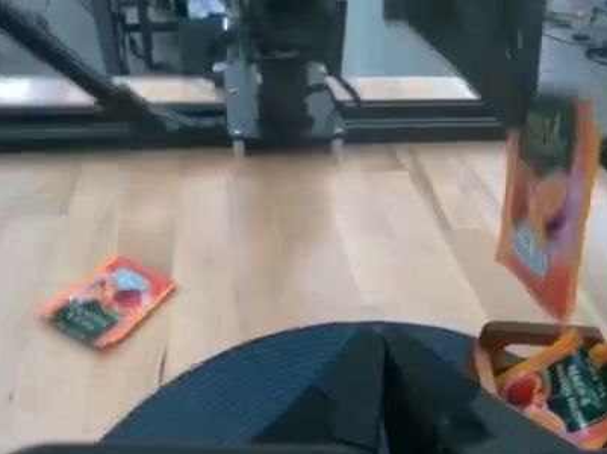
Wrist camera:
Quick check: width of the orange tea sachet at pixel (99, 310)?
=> ~2.9 inches
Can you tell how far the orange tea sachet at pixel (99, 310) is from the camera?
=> ~13.6 inches
